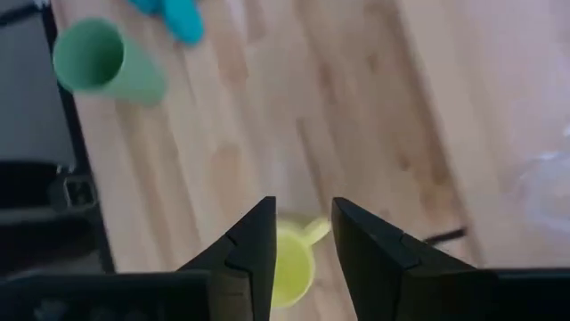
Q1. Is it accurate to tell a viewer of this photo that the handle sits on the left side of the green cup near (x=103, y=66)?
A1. no

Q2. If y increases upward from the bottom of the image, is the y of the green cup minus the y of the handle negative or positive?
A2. positive

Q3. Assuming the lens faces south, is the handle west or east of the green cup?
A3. west

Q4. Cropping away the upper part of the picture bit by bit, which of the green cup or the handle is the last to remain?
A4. the handle

